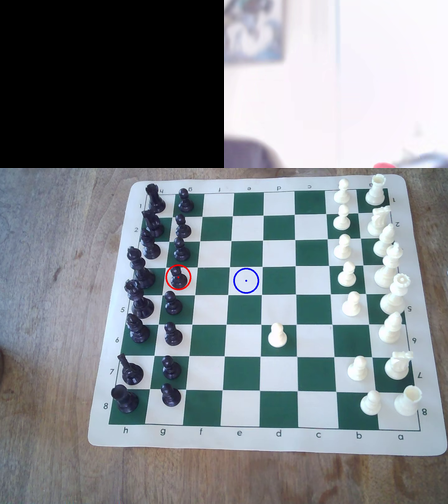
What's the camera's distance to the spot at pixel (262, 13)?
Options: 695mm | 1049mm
1049mm
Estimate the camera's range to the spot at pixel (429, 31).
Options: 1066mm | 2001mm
1066mm
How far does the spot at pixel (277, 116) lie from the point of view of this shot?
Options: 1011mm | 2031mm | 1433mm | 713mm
1011mm
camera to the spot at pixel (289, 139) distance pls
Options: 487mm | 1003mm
1003mm
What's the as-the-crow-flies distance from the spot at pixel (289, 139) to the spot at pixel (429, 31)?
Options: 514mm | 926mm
514mm
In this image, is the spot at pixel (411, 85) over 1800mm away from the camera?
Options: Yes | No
No
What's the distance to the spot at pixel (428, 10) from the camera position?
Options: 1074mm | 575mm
1074mm
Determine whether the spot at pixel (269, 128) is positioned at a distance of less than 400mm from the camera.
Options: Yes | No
No
